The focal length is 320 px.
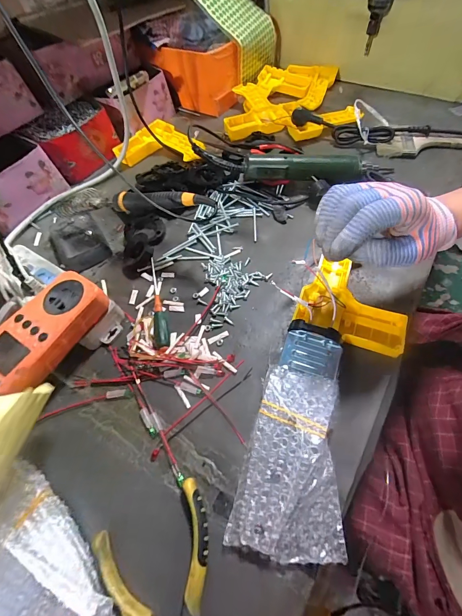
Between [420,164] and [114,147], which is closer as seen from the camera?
[420,164]

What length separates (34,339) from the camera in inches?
13.52

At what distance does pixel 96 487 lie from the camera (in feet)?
1.12

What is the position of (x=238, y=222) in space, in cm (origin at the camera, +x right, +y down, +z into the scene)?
(1.5, -13.7, 46.7)

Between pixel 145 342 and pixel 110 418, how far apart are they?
0.266 feet

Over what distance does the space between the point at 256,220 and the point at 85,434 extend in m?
0.33

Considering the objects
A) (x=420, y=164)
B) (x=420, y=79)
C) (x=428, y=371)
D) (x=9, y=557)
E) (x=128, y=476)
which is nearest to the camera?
(x=9, y=557)

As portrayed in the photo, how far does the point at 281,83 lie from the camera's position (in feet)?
2.07

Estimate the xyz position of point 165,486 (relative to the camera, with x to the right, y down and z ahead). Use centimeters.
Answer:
(-5.6, 15.6, 33.1)

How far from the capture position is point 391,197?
0.23 m

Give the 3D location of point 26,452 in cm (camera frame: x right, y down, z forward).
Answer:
(-19.0, 12.9, 35.3)

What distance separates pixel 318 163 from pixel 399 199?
26.2 cm

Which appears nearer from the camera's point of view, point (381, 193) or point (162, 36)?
point (381, 193)

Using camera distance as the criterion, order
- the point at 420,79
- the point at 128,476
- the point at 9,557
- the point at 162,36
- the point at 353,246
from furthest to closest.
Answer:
the point at 420,79
the point at 162,36
the point at 128,476
the point at 9,557
the point at 353,246

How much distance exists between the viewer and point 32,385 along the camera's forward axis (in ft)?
1.10

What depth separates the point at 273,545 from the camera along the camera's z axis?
0.937ft

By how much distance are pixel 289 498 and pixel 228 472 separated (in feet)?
0.20

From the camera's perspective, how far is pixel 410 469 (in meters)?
0.39

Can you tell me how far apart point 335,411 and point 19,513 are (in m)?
0.28

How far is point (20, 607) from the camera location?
276 millimetres

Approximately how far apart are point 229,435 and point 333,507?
0.11 m

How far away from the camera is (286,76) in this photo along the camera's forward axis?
24.85 inches

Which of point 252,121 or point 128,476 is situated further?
point 252,121
